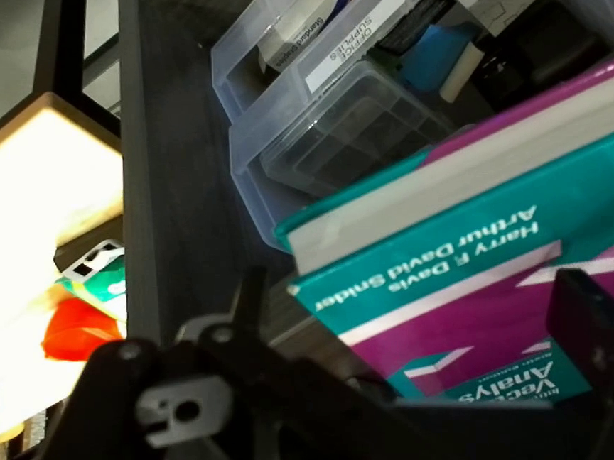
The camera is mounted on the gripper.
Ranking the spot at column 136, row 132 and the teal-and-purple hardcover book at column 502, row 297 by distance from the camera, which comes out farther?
My answer is the spot at column 136, row 132.
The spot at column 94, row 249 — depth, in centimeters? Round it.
It's roughly 83 centimeters from the lens.
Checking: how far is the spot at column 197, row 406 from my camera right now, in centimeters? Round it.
The depth is 11 centimeters.
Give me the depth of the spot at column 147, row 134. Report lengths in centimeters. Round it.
Maybe 35 centimeters.
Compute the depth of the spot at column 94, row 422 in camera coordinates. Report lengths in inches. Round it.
Roughly 3 inches from the viewpoint.
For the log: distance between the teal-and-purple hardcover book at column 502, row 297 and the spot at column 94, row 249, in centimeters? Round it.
It's about 76 centimeters.
